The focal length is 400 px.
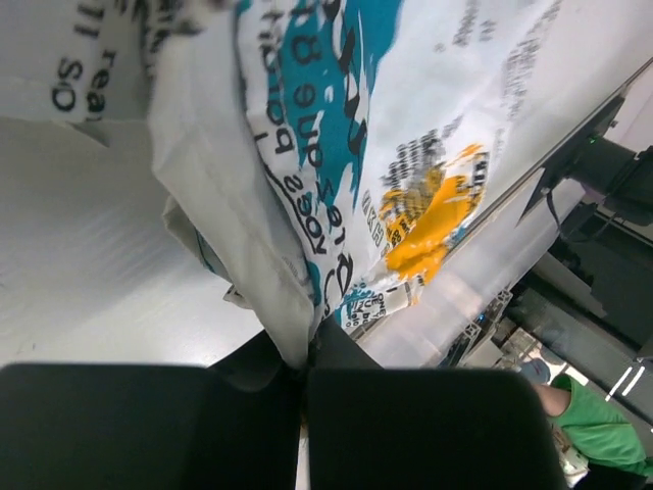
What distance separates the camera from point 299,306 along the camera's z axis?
95 millimetres

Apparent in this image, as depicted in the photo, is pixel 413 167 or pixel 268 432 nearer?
pixel 268 432

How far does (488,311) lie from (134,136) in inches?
38.33

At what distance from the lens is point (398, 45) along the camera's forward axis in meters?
0.131

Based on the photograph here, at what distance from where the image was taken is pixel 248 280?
0.089 meters

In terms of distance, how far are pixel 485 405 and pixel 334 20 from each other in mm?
93

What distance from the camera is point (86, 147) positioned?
11.3cm

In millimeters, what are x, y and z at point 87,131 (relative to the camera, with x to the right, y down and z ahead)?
(-67, -33, 111)

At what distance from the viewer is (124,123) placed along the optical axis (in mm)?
117

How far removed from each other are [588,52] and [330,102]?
379 millimetres

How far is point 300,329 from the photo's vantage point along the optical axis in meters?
0.096

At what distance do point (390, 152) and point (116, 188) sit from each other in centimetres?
9.8

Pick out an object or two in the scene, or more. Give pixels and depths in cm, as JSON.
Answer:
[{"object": "cloth", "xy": [306, 204], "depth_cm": 9.7}]

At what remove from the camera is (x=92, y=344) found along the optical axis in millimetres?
160

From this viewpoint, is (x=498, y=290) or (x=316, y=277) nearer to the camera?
(x=316, y=277)

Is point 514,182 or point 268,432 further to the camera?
point 514,182

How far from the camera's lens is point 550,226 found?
0.826 meters

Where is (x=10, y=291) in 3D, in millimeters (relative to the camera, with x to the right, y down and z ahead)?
(-98, 13, 123)
